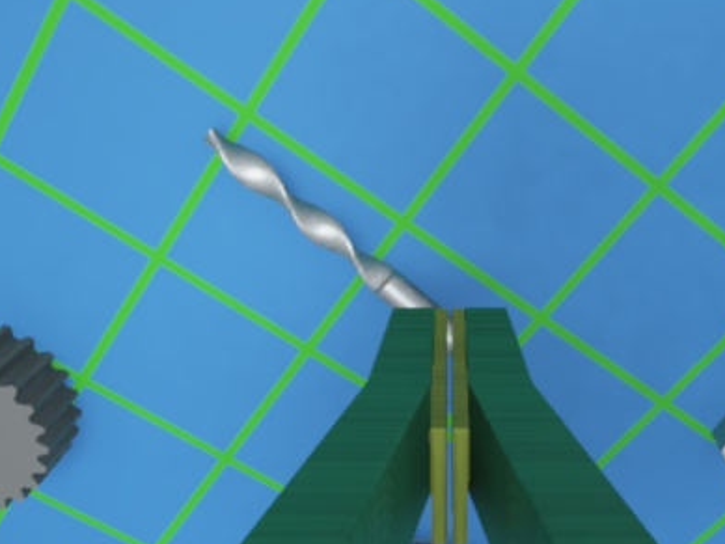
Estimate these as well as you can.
Distance from the point at (655, 384) to the point at (164, 271) (centimeters)?
Straight line: 13.6 centimetres.

Now find how far the point at (597, 123) is from the point at (23, 464). [centimeters]
Somewhere around 17.0 centimetres.

What's the camera's distance to the point at (655, 384) (centimeters)?
It's roughly 17.8 centimetres from the lens.

Along the viewing direction, how far away is the point at (101, 410) (centimeters)?
The camera is 19.9 centimetres from the point at (101, 410).

